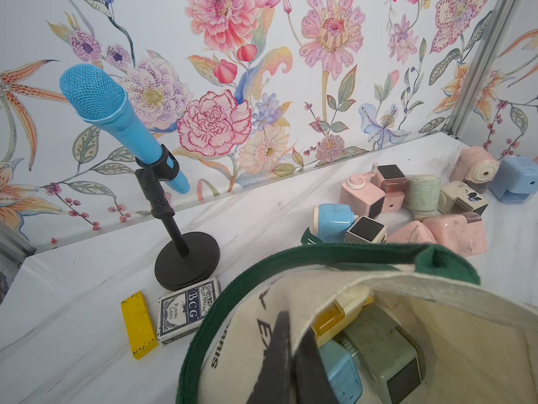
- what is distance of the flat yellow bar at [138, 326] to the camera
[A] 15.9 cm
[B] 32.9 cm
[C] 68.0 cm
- [B]
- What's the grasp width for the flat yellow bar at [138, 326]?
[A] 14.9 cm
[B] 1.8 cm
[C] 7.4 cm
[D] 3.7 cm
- [D]
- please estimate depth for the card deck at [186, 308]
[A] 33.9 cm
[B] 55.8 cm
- [A]
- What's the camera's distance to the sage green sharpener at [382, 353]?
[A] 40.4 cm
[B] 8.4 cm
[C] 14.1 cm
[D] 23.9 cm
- [D]
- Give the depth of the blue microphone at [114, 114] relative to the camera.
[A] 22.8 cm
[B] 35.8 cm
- [A]
